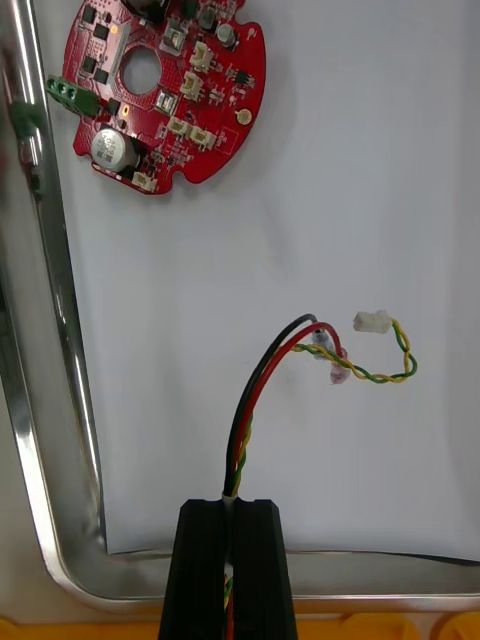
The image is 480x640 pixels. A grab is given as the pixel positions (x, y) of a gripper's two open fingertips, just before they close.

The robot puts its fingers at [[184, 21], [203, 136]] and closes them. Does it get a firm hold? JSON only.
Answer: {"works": false, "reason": "blocked"}

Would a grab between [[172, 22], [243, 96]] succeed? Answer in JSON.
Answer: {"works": true}

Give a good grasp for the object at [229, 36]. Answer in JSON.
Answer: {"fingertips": [[176, 36], [235, 85]]}

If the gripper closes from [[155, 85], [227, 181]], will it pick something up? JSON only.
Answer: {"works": false, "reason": "blocked"}

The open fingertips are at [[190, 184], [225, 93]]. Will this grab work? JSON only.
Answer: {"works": true}

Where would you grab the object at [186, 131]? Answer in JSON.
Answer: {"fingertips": [[127, 96], [259, 175]]}

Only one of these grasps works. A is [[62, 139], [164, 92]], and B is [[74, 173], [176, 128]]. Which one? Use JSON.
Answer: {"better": "B", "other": "slips"}

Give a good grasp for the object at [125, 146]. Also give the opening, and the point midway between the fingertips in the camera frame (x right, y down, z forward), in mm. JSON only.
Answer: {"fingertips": [[92, 183], [167, 147]], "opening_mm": 39, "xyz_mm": [-44, -66, 170]}

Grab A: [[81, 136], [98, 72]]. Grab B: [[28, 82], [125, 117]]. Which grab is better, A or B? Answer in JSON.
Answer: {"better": "A", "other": "blocked"}

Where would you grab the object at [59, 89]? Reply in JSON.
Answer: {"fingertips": [[66, 136], [87, 60]]}

